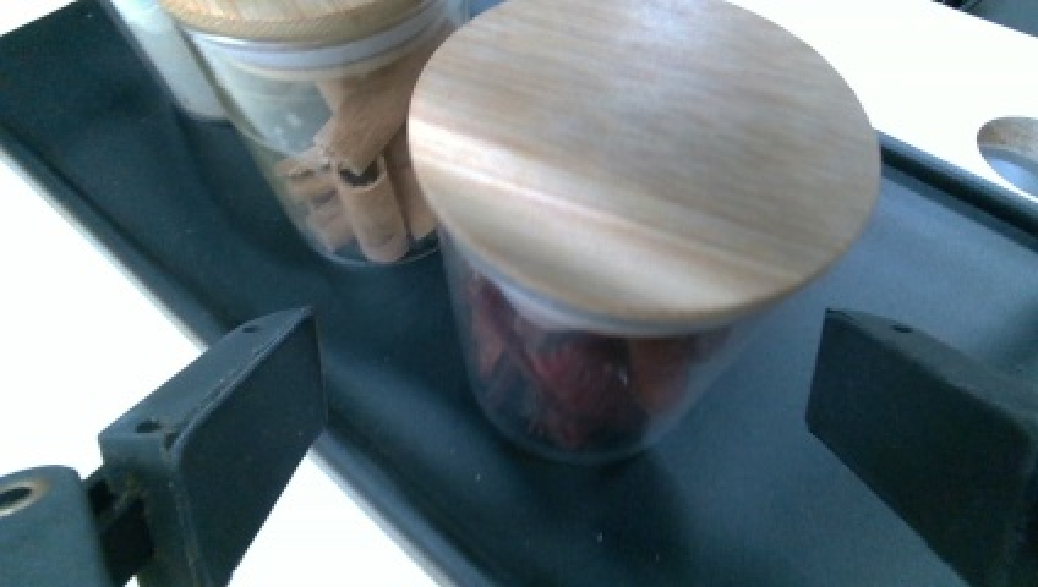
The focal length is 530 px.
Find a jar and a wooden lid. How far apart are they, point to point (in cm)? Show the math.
Jar: at (314, 64), depth ≈ 10.6 cm
Wooden lid: at (647, 150), depth ≈ 7.5 cm
Offset in the image plane ≈ 6.4 cm
Depth offset = 10.6 - 7.5 = 3.1 cm
Total distance = √(offset in the image plane² + depth offset²) = √(6.4² + 3.1²) = 7.1 cm
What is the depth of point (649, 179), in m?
0.072
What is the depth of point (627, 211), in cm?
7.0
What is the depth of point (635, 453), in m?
0.139
